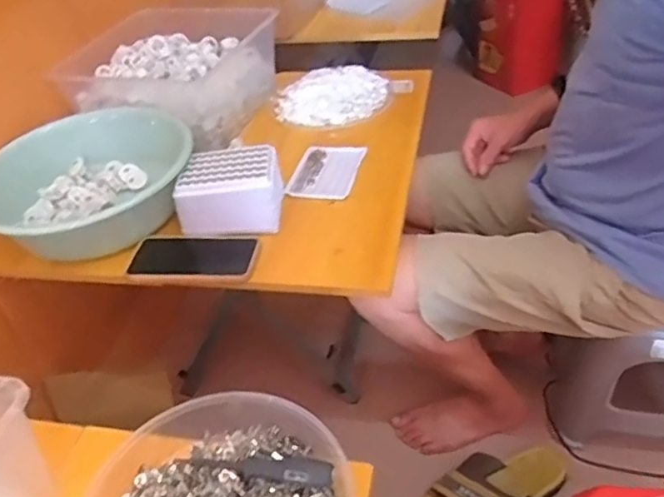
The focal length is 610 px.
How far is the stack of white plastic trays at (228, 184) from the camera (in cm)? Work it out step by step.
Endpoints: (173, 191), (283, 191)
True size ~ 15.2 cm
Size in the image = 283 - 173 = 110 px
Distance from the camera = focal length * true size / size in the image = 610 * 15.2 / 110 = 84.3 cm
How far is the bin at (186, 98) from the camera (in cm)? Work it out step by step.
Endpoints: (50, 74), (276, 74)
True size ~ 40.1 cm
Size in the image = 276 - 50 = 226 px
Distance from the camera = focal length * true size / size in the image = 610 * 40.1 / 226 = 108.2 cm
